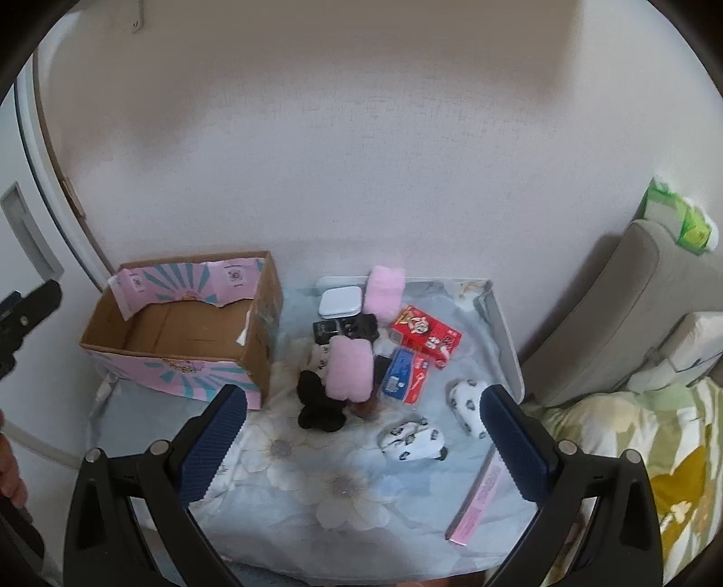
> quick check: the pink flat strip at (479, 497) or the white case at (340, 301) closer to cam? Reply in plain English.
Pretty sure it's the pink flat strip.
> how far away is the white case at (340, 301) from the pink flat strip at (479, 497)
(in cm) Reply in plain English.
About 31.4 centimeters apart.
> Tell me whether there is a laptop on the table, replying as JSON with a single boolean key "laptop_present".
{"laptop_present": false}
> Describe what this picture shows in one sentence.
A gripper's two dark jaws reach toward a table with a pale blue floral cover, which holds a cardboard box and a pile of small items such as pink rolled cloths, black-and-white spotted objects and red packages, with a grey chair to the right.
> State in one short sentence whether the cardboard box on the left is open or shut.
The cardboard box is open.
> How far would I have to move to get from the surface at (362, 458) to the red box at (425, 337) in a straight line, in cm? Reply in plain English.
~17.0 centimeters
